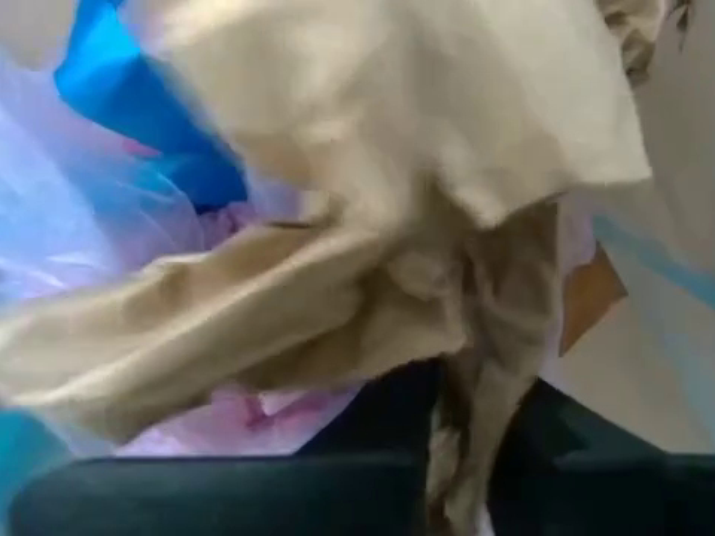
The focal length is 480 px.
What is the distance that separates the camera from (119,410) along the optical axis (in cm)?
7.4

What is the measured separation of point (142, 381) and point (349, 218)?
0.04 m

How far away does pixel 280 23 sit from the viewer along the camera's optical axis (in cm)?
6.9

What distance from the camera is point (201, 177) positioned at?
117 millimetres

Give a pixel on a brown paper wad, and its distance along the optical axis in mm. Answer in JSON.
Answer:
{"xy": [371, 283], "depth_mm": 76}

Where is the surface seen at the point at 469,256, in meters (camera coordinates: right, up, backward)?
(0.019, 0.002, -0.078)

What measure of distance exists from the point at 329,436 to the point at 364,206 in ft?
0.10

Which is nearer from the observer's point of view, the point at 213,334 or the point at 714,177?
the point at 213,334

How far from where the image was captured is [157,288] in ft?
0.25

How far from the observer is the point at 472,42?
0.221ft

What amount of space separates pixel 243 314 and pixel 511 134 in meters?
0.05

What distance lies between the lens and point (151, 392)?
0.243 ft

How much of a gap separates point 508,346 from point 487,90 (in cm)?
4.0

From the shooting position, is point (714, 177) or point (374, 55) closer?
point (374, 55)

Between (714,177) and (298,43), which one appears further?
(714,177)

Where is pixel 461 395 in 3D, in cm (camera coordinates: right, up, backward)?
(1.8, -2.2, -8.0)

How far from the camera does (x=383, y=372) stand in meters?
0.08

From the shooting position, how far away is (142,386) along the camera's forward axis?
73 mm
